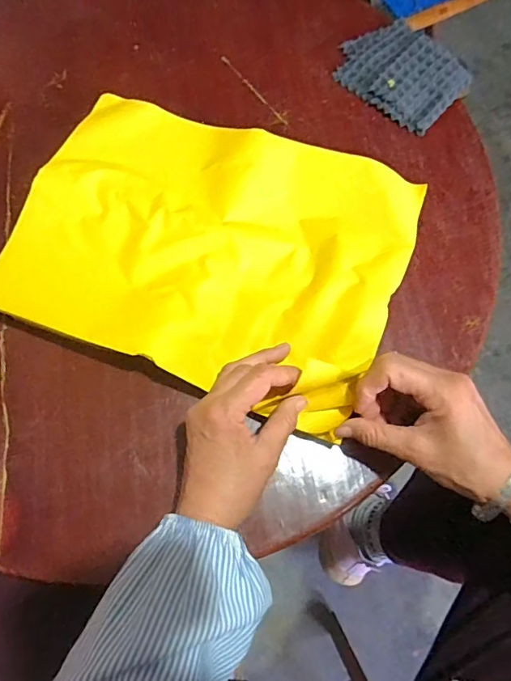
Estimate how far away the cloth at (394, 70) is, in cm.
52.7
